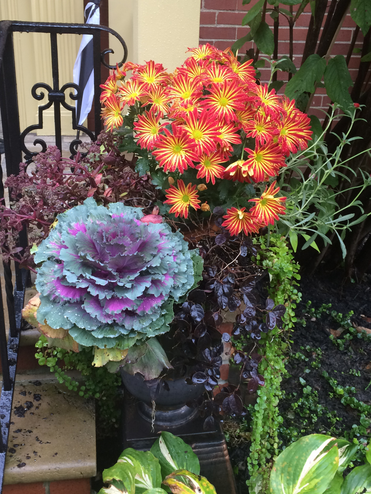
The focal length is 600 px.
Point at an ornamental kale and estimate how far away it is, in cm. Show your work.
Location: (112, 275)
Opposite edges: (36, 279), (201, 270)
Apparent span = √((201 - 36)² + (279 - 270)²) = 165 px
Real span ≈ 29.1 cm
Depth = focal length · real span / apparent span = 600 · 29.1 / 165 = 105.8 cm
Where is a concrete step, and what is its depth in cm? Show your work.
Location: (49, 433)
Opposite edges: (44, 375), (52, 480)
Apparent span = √((52 - 44)² + (480 - 375)²) = 105 px
Real span ≈ 22.7 cm
Depth = focal length · real span / apparent span = 600 · 22.7 / 105 = 129.7 cm
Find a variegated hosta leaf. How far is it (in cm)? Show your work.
Location: (175, 455)
Opposite edges: (155, 441), (199, 472)
Apparent span = √((199 - 155)² + (472 - 441)²) = 54 px
Real span ≈ 10.9 cm
Depth = focal length · real span / apparent span = 600 · 10.9 / 54 = 121.1 cm
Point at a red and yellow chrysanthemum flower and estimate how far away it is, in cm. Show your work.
Location: (175, 150)
Opposite edges: (171, 124), (180, 173)
Apparent span = √((180 - 171)² + (173 - 124)²) = 50 px
Real span ≈ 8.8 cm
Depth = focal length · real span / apparent span = 600 · 8.8 / 50 = 105.6 cm
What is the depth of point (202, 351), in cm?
112.4
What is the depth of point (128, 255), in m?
1.06
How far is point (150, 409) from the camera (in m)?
1.34
